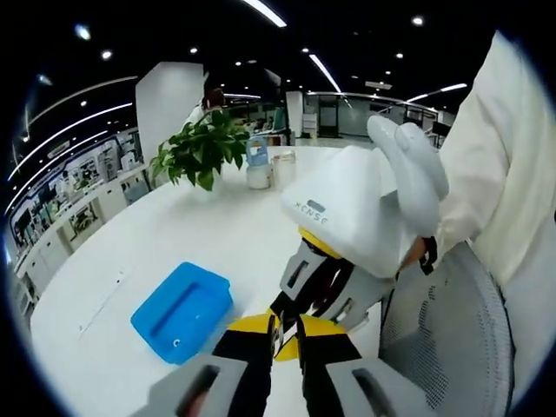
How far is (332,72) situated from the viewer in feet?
10.914

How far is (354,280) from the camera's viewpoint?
0.377 ft

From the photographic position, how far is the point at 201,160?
17.67 inches

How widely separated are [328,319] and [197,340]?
0.211m

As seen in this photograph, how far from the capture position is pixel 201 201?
0.646m

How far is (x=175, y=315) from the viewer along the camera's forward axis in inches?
10.08

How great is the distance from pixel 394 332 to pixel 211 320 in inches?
11.81

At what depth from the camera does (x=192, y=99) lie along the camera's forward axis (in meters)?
2.270

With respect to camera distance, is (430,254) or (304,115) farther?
(304,115)

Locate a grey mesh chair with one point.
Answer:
(444,340)

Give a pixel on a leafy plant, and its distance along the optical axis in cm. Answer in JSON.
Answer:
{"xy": [201, 148], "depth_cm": 46.4}

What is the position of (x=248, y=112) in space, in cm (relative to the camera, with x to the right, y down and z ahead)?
(-106.9, -302.3, 424.9)

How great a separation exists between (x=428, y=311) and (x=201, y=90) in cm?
374.6

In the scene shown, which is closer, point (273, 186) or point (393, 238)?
point (393, 238)

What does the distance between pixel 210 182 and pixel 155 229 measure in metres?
0.255

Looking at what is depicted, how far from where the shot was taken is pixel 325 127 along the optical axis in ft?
15.067

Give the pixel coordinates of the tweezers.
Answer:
(277, 334)

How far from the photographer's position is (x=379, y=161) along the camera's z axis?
0.255 ft

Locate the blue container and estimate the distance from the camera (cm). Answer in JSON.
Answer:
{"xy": [182, 311], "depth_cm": 26.7}

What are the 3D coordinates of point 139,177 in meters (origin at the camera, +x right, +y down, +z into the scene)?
(-2.808, -0.869, 2.539)

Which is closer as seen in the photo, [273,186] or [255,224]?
[255,224]
